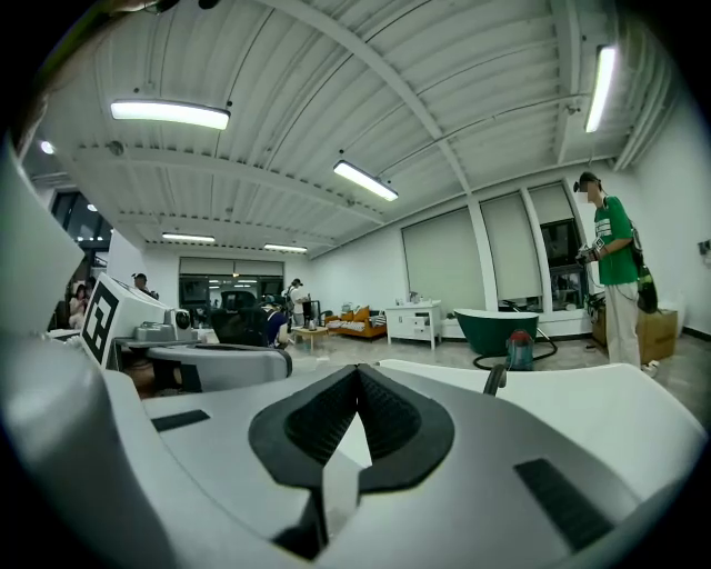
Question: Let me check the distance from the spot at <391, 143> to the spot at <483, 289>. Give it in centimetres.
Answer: Approximately 287.8 centimetres.

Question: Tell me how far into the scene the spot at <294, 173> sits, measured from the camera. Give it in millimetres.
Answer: 2231 millimetres, roughly.

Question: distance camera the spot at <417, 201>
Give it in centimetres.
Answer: Maybe 327.9 centimetres.

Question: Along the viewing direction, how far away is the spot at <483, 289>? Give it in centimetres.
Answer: Depth: 271.4 centimetres.

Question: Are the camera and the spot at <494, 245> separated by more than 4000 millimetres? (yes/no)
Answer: No.

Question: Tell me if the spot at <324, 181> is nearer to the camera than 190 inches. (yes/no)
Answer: Yes.

